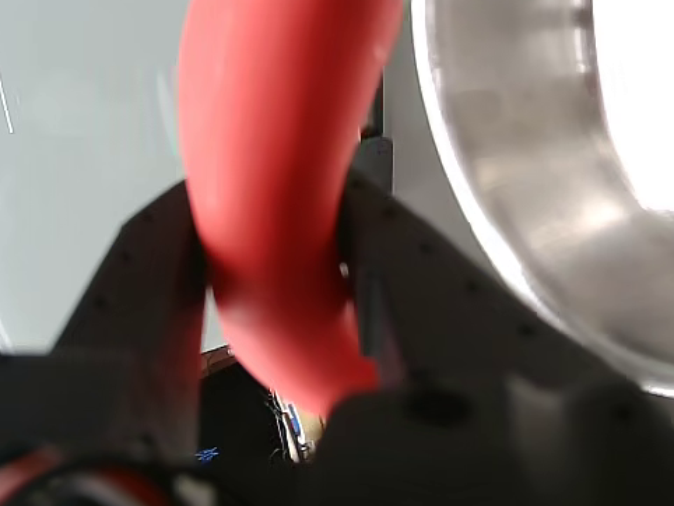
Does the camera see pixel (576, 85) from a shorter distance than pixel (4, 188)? yes
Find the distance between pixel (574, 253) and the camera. 25 cm
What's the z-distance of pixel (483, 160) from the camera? 26 cm
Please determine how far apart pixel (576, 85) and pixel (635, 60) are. 3 cm
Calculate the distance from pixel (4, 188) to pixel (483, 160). 34 cm
